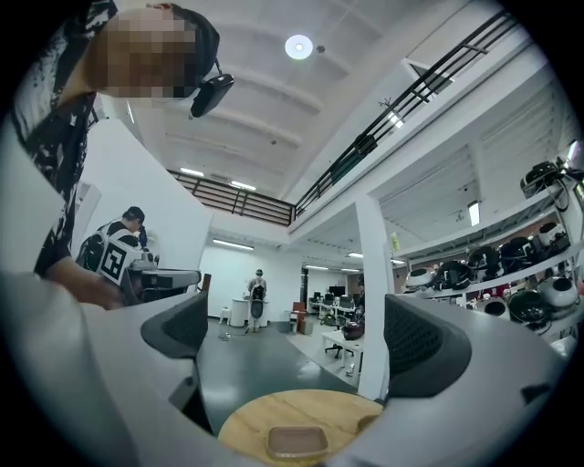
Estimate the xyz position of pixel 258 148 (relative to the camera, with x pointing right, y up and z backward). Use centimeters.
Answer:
(-138.6, 342.4, -518.1)

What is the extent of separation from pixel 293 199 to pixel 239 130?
458.6cm

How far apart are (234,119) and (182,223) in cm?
451.4

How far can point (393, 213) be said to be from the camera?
2.372 metres

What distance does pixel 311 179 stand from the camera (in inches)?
256.89

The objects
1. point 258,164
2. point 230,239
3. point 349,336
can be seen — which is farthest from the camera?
point 258,164

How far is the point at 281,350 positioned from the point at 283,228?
293.0 centimetres

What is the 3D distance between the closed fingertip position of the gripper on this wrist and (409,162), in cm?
178.1

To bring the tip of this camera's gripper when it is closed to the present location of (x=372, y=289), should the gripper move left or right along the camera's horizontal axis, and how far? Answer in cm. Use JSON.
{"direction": "right", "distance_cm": 87.6}

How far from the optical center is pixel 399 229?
2892mm

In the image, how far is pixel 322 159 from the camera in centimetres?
541.7

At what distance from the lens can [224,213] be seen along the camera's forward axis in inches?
128.93

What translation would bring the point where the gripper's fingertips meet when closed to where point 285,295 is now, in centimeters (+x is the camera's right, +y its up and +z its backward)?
(-22.5, -217.3, -434.6)

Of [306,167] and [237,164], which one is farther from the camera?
[237,164]

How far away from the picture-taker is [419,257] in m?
1.384

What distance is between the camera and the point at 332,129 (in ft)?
10.170

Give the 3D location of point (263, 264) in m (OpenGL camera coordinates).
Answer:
(-0.968, -1.178, -4.520)

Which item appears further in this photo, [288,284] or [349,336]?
[288,284]

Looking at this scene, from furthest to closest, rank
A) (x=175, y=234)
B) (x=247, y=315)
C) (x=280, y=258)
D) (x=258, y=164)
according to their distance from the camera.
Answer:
(x=258, y=164)
(x=280, y=258)
(x=247, y=315)
(x=175, y=234)

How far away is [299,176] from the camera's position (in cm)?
484.3

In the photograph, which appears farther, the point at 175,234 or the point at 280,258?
the point at 280,258

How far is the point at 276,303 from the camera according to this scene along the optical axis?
4224 mm

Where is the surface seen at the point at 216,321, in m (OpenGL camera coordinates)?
(-2.095, -2.552, -3.149)

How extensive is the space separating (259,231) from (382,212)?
9.440ft

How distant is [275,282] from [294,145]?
17.114 feet

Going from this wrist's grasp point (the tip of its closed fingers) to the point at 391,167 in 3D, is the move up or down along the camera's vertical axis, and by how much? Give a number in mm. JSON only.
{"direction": "up", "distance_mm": 784}

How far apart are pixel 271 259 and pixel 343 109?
16.258 feet
